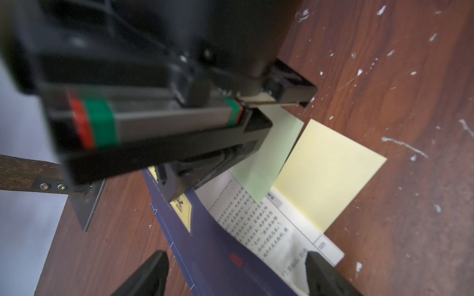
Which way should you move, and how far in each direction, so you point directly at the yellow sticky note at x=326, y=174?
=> right: 70 mm; up: 15 mm
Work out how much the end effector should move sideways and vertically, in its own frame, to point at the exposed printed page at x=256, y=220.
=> right: 18 mm; down: 31 mm
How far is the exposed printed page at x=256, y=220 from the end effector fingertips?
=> roughly 60 mm
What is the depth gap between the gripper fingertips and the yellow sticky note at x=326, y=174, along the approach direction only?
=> roughly 47 mm
